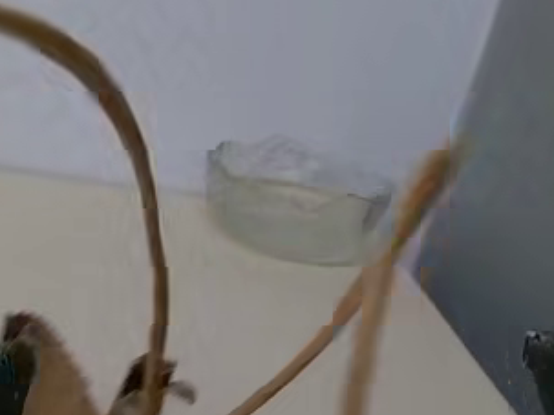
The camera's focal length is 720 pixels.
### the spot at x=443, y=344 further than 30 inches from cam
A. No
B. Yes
A

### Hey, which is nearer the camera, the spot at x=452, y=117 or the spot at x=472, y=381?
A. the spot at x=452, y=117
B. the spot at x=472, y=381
B

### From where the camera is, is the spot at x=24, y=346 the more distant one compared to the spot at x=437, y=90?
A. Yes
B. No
B

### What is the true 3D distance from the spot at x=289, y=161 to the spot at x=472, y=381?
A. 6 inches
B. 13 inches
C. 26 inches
B

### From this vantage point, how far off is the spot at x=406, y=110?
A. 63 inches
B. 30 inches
B

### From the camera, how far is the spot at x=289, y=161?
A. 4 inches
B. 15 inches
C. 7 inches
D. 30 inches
D

